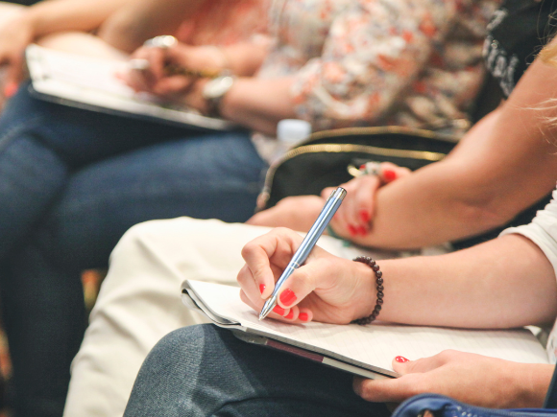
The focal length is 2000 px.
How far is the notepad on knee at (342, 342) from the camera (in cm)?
193.9
